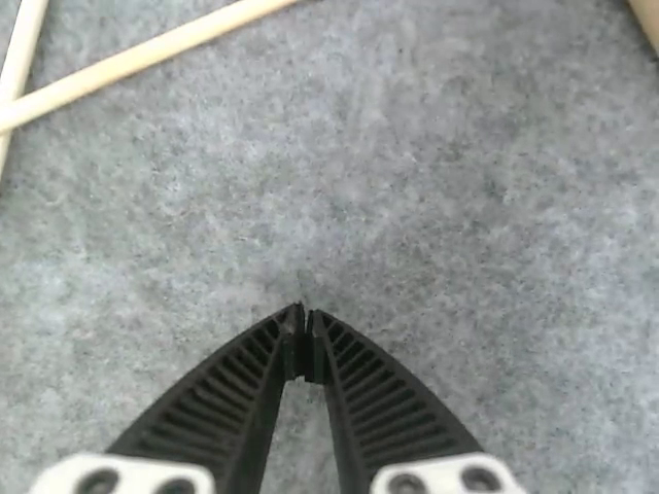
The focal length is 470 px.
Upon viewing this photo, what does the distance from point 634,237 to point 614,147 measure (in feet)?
0.087

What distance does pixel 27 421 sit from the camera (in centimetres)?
12.7

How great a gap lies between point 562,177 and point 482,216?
26 millimetres

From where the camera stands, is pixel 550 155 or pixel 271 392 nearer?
pixel 271 392

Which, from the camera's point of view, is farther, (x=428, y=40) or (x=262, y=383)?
(x=428, y=40)

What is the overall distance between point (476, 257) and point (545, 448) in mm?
56

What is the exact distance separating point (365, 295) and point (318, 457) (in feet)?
0.149

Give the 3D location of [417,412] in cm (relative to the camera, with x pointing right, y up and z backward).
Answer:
(1.7, -3.2, -8.8)

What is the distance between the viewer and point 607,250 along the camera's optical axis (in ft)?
0.439

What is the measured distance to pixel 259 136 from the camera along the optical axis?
5.29 inches

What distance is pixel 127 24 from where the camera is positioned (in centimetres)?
13.6

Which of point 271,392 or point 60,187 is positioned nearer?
point 271,392

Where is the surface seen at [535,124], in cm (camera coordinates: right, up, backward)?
(6.1, 3.4, -13.6)

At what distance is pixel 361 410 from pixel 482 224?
68 mm

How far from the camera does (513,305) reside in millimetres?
132

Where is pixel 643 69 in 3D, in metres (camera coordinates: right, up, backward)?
(0.094, 0.051, -0.138)

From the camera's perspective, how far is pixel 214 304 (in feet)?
0.426

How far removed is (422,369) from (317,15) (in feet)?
0.348

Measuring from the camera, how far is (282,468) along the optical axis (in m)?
0.127

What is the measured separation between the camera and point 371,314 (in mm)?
131

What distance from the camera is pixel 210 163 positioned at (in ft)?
0.437
